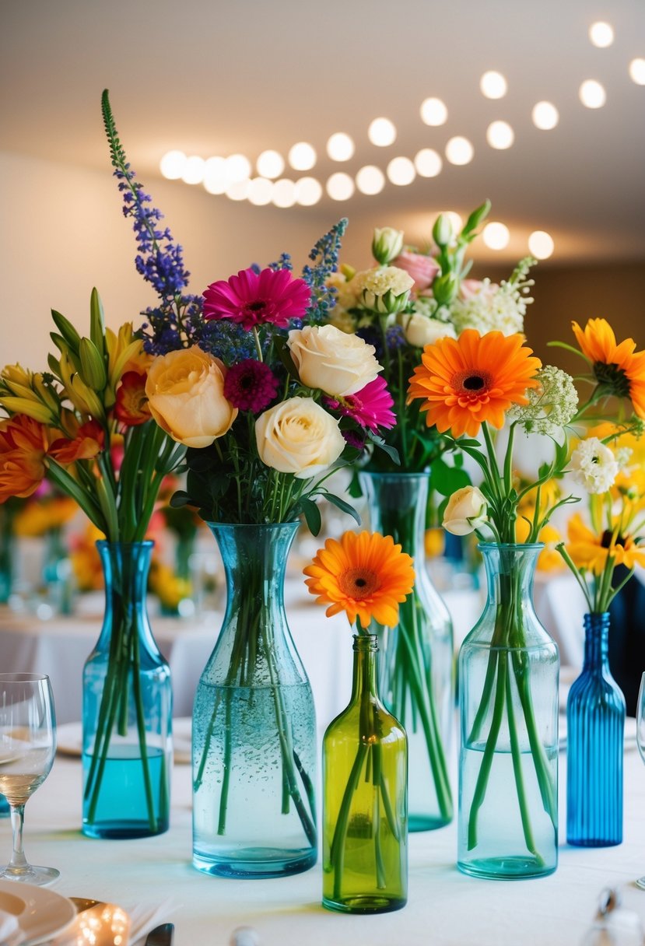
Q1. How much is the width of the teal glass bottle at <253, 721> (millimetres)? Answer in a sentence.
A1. The width of the teal glass bottle at <253, 721> is 92 mm.

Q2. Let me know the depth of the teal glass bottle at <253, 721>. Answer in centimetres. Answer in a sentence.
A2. In this image, the depth of the teal glass bottle at <253, 721> is roughly 118 cm.

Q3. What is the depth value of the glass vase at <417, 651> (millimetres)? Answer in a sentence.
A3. The distance between the lens and the glass vase at <417, 651> is 1321 mm.

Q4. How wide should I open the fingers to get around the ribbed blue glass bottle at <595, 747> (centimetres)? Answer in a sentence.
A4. The true width of the ribbed blue glass bottle at <595, 747> is 4 cm.

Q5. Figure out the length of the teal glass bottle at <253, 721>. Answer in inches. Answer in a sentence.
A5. Judging from the image, the teal glass bottle at <253, 721> is about 10 in long.

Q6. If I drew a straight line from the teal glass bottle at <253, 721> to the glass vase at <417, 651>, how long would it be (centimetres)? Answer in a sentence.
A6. The distance of the teal glass bottle at <253, 721> from the glass vase at <417, 651> is about 20 cm.

